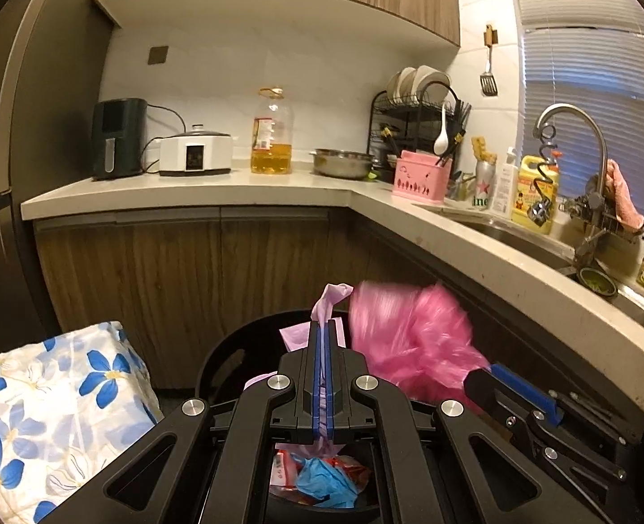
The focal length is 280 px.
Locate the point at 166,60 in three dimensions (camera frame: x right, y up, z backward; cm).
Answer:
(-66.8, 86.6, -78.7)

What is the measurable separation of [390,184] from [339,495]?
108.5 cm

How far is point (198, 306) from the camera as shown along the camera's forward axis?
706 mm

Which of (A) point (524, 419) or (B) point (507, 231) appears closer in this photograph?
(A) point (524, 419)

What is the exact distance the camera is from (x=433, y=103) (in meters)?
0.860

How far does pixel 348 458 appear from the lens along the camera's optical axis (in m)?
0.328

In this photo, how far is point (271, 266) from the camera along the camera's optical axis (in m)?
0.737

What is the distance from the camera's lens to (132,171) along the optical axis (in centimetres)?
77.0

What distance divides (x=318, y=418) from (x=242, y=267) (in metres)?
0.675

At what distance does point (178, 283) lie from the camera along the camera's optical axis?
662 mm

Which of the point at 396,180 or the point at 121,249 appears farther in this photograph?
the point at 396,180

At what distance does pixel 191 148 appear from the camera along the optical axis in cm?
73.3

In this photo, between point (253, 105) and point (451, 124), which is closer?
point (451, 124)

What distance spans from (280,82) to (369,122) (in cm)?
47.3

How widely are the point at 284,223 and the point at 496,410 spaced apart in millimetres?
659

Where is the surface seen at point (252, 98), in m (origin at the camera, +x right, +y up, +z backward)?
(-0.300, 0.701, -0.999)

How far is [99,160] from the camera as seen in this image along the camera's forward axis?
2.141ft

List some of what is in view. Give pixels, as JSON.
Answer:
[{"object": "black bin", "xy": [237, 354]}]
